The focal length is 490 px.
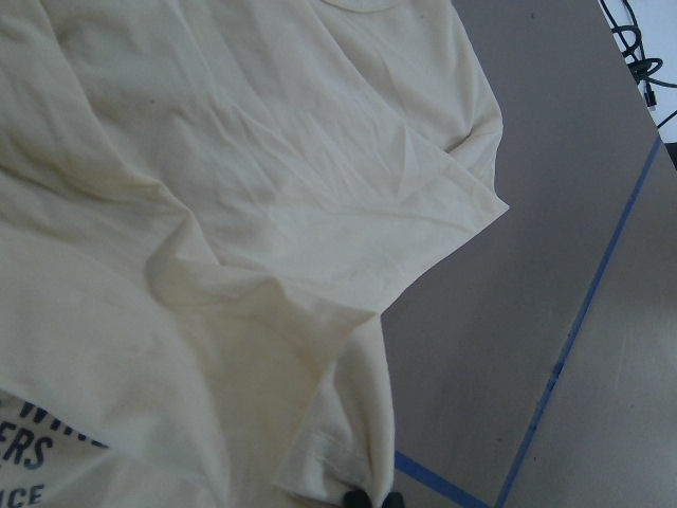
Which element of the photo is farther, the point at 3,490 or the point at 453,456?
the point at 453,456

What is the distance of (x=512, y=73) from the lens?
0.356 meters

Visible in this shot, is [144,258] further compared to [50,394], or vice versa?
[144,258]

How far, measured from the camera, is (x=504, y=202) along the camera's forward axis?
328 mm

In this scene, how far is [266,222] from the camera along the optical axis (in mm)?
244

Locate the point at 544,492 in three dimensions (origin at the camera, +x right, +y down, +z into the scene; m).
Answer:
(0.177, 0.204, 0.424)

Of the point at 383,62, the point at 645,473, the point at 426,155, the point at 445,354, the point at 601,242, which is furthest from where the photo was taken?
the point at 645,473

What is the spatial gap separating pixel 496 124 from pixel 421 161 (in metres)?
0.075

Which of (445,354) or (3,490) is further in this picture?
(445,354)

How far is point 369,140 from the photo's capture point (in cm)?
28.0

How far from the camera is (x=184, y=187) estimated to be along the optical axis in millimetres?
220

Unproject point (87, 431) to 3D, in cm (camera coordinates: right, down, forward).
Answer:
(-9.8, 6.8, 19.1)

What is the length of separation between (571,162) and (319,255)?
0.263m

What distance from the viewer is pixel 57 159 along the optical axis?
192mm

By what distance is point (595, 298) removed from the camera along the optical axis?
1.468 feet

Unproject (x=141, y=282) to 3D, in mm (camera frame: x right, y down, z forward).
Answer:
(-87, 11, 216)

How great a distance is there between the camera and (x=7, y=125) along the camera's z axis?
0.183 meters

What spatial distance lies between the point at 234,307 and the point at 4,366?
0.088m

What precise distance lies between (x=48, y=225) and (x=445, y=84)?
0.238 m

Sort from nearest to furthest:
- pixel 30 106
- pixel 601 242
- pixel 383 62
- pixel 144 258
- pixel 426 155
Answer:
1. pixel 30 106
2. pixel 144 258
3. pixel 383 62
4. pixel 426 155
5. pixel 601 242

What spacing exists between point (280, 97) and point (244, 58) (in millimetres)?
25

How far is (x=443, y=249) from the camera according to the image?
0.994 feet

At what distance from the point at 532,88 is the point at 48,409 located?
1.199 feet
